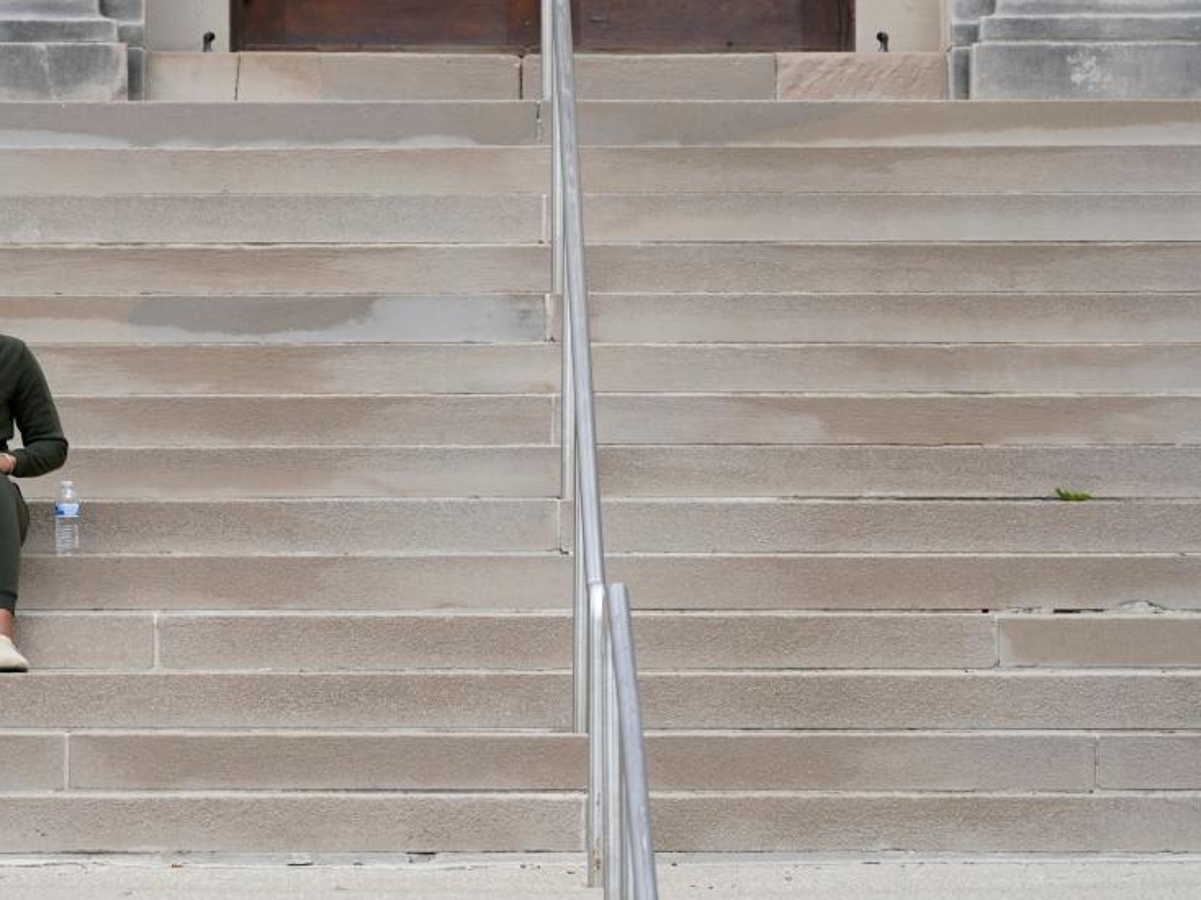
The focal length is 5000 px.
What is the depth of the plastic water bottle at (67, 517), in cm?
1488.3
